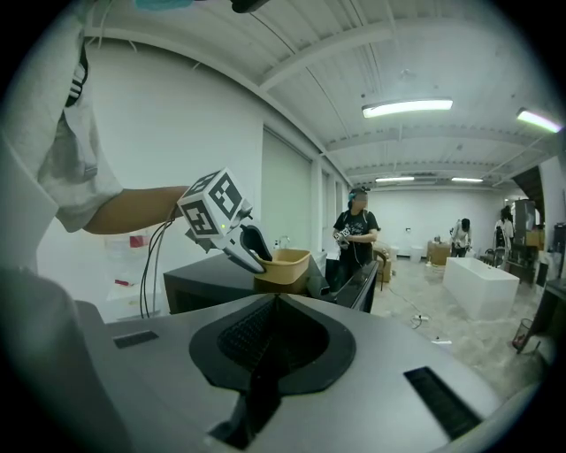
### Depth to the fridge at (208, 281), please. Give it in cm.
23.9 centimeters.

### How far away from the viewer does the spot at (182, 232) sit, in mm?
820 millimeters.

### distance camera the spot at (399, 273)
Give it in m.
2.467 meters.

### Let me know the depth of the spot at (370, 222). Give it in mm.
1239 millimeters.

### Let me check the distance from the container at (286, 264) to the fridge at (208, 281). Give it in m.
0.160 meters.

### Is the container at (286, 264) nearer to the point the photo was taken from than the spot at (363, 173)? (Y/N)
Y.

